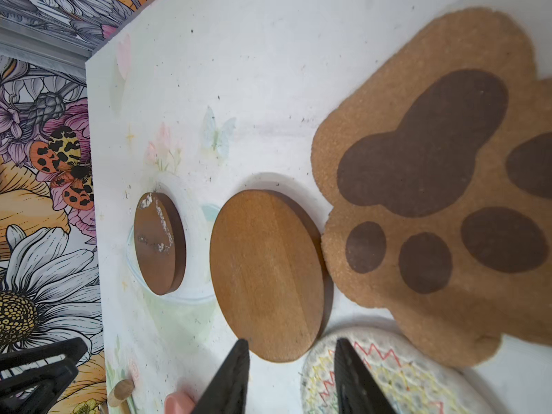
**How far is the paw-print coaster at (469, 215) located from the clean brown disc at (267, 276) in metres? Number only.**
0.111

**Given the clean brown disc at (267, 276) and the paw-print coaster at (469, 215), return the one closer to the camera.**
paw-print coaster

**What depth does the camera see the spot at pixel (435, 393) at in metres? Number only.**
0.092

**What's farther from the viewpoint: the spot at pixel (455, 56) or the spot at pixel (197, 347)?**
spot at pixel (197, 347)

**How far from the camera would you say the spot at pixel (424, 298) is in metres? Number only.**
0.094

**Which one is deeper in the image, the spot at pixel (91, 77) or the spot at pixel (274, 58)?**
spot at pixel (91, 77)

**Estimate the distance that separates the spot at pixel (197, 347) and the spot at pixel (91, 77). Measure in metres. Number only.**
0.448

